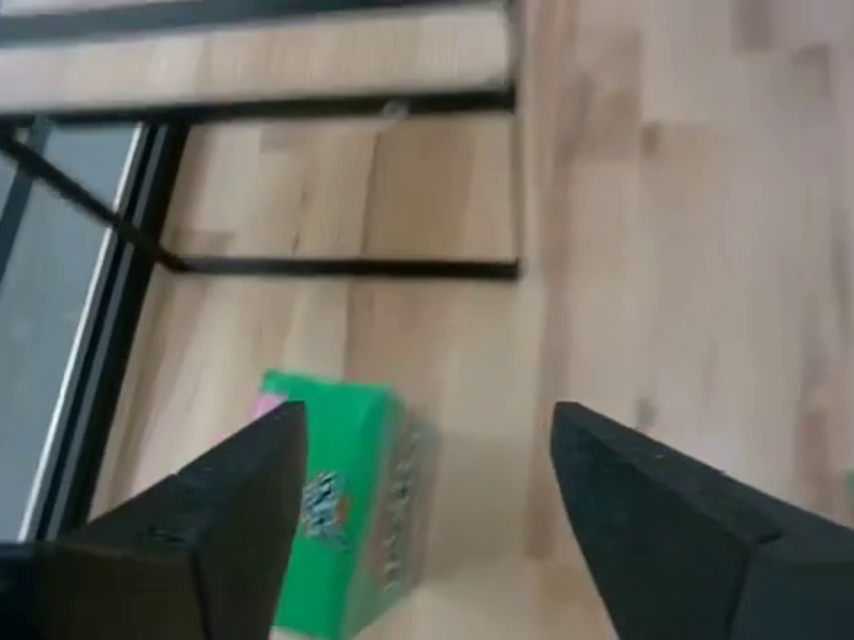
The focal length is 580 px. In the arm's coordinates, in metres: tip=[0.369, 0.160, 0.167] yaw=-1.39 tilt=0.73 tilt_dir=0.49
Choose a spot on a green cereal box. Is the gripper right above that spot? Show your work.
Green cereal box: pixel (351, 569)
Going straight down, the gripper lands at: (501, 487)
Gap right in the picture: about -0.034 m
Gap up in the picture: about -0.029 m
Picture right, in the arm's axes = (cos(yaw), sin(yaw)) = (cos(-1.39), sin(-1.39)) = (0.180, -0.984)
Picture up, in the arm's axes = (-sin(yaw), cos(yaw)) = (0.984, 0.180)
Move = gap right * picture right + gap up * picture up = -0.034 * (0.180, -0.984) + (-0.029) * (0.984, 0.180) = (-0.035, 0.028) m
Goal = tip + move = (0.369, 0.160) + (-0.035, 0.028) = (0.334, 0.188) m
Distance to move = sqrt((-0.035)^2 + 0.028^2) = 0.045 m
Lined up (within 0.02 m)? 0.045 >= 0.02, so no
